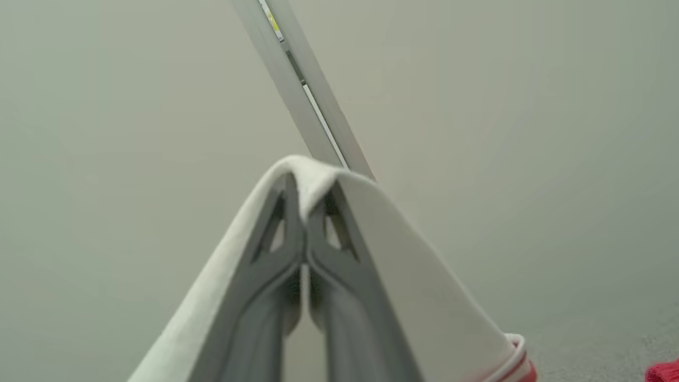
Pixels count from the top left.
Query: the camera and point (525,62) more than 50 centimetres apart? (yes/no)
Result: Yes
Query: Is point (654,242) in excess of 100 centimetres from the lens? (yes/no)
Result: No
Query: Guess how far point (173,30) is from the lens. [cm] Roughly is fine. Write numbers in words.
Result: Seventy-three centimetres
